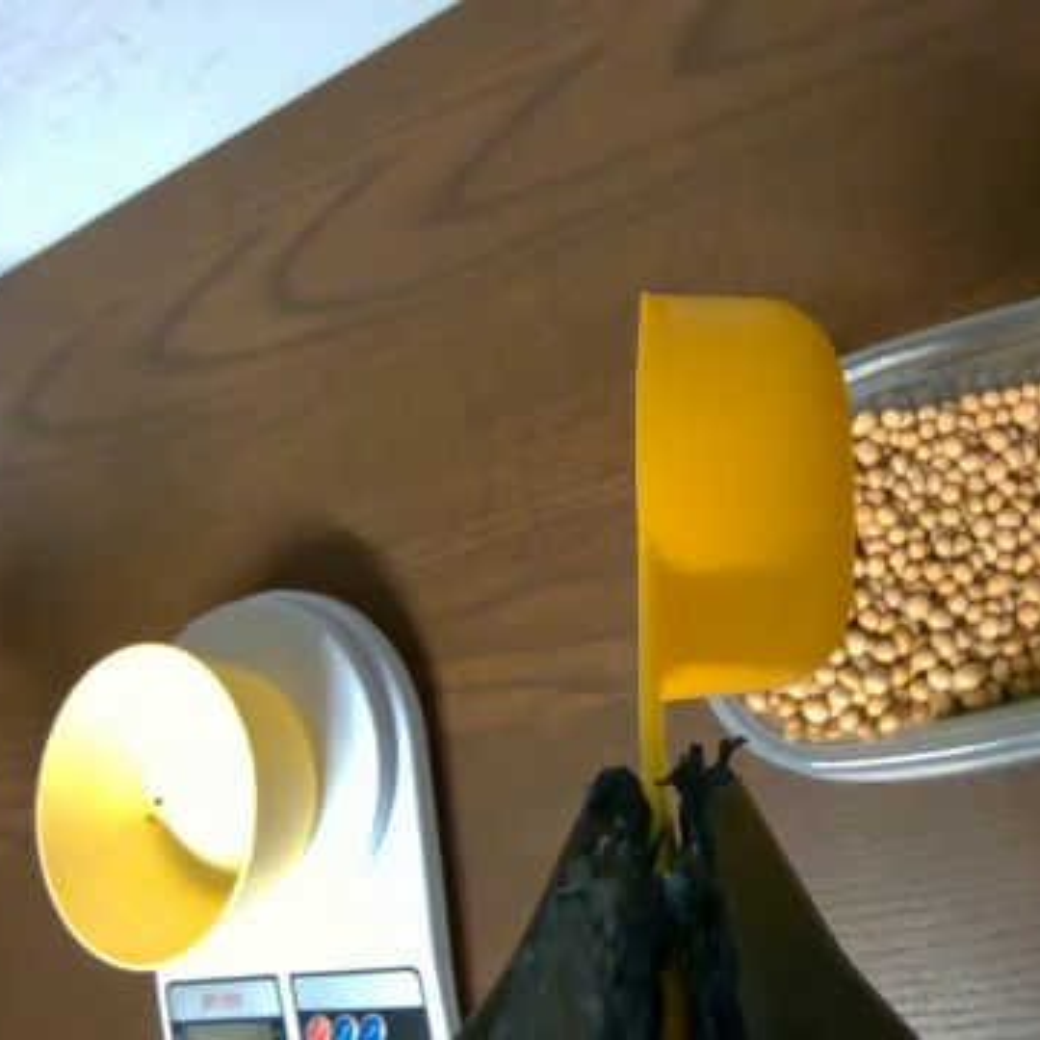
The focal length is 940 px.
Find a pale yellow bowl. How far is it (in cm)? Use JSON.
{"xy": [160, 703], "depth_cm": 38.5}
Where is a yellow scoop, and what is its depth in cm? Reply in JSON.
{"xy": [743, 403], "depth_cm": 11.0}
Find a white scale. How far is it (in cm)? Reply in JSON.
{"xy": [325, 966], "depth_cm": 38.2}
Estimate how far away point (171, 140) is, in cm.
50.7
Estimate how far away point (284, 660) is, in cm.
39.0
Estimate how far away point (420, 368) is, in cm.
43.6
